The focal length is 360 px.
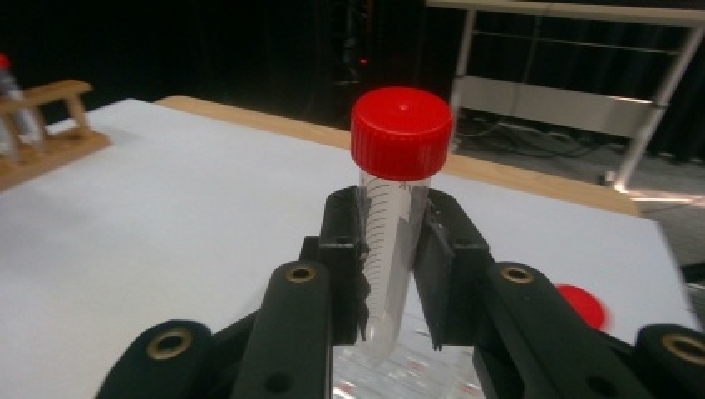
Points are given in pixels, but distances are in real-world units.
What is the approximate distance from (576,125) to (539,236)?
1.445m

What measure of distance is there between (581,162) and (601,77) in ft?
1.326

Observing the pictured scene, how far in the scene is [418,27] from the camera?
1.539 meters

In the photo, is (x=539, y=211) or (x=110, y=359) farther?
(x=539, y=211)

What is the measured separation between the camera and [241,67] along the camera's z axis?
1591mm

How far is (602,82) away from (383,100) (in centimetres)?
209.4

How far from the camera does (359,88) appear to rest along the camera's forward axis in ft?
6.681

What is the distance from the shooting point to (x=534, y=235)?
354 mm

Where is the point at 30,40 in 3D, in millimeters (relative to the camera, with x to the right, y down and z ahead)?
(-923, -455, 1034)

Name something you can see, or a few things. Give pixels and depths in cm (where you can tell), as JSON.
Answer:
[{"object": "clear graduated tube", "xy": [386, 250]}, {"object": "red screw cap", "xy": [401, 133], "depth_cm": 5.9}, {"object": "clear plastic tray", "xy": [416, 369]}]

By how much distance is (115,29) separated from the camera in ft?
4.115

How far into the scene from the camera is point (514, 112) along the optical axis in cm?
161.5

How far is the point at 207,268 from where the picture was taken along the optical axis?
30.9 cm

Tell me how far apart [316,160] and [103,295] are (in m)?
0.272

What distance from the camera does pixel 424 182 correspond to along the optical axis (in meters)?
0.071

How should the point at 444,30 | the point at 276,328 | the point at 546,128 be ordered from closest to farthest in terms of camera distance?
the point at 276,328 → the point at 444,30 → the point at 546,128

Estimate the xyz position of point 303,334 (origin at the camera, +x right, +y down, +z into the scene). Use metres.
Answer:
(-0.007, 0.021, 0.054)

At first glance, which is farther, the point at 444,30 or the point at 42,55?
the point at 444,30
